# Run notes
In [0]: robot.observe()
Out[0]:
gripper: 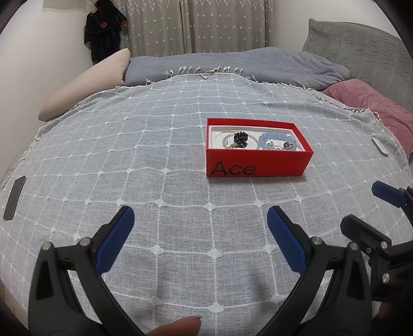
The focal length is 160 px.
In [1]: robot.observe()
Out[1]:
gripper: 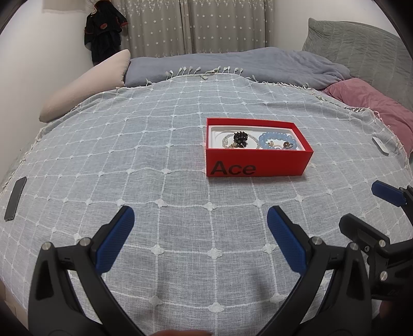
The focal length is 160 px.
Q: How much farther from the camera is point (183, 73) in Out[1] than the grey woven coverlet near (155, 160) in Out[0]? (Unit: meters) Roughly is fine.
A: 0.38 m
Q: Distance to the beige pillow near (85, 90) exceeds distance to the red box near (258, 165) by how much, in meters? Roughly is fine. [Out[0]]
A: 0.36 m
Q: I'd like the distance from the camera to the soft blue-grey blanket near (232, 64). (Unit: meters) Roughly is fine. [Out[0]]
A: 0.71 m
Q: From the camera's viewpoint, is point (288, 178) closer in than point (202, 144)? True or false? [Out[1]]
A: true
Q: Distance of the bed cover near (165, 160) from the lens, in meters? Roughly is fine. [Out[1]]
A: 0.29 m
